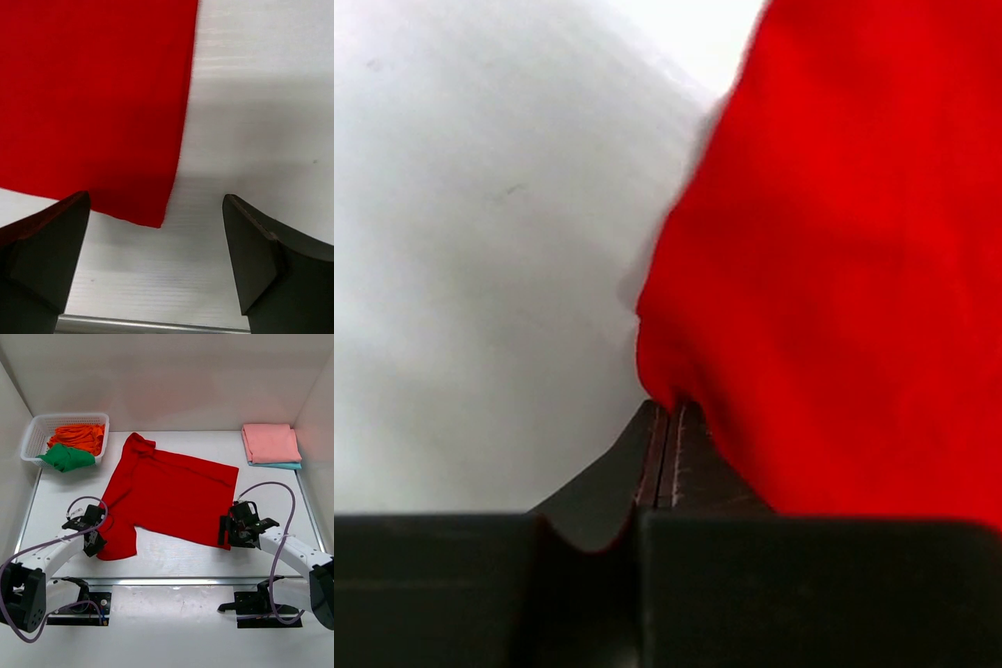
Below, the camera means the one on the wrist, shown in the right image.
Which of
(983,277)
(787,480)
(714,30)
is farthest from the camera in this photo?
(787,480)

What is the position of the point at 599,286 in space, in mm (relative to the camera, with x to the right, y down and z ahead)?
(-15, -10, 134)

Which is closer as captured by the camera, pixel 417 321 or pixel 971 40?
pixel 971 40

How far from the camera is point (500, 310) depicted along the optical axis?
0.137 meters

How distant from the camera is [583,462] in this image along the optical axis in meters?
0.157

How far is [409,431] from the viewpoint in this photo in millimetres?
154

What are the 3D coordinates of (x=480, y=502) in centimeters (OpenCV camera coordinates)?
(-5.0, 4.5, 16.4)

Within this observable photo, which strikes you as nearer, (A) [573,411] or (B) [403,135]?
(B) [403,135]

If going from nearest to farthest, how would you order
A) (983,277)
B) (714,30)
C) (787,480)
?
(714,30), (983,277), (787,480)

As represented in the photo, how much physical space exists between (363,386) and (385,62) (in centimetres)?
7.4

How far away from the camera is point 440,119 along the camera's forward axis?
0.389 ft

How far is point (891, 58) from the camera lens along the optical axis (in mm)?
112

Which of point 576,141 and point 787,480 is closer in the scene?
point 576,141

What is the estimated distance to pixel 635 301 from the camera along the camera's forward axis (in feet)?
0.446

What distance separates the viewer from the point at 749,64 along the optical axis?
4.43 inches

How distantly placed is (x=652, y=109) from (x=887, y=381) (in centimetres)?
8.3

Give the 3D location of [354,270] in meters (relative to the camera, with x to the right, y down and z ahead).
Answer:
(-0.067, -0.014, 0.133)

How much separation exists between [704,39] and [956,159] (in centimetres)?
5.6

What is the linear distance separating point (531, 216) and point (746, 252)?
46 millimetres

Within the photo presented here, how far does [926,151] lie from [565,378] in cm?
9.3

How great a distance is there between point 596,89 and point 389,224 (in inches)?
2.04

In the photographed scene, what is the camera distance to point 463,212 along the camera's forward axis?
5.00 inches

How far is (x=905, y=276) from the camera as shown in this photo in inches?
5.17
